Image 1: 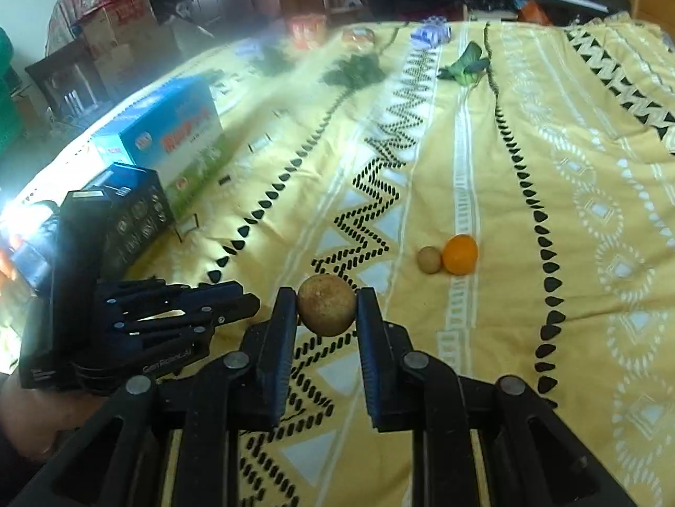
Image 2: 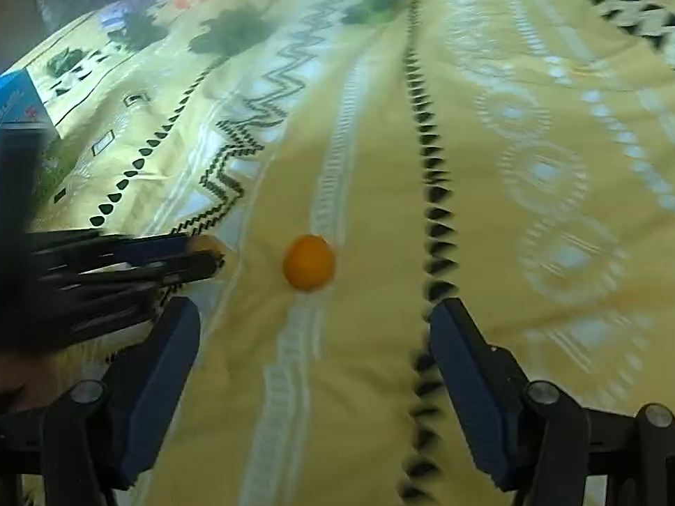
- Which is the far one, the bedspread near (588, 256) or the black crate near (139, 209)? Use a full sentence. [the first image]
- When the bedspread near (588, 256) and the black crate near (139, 209) are compared by camera distance, the farther is the black crate.
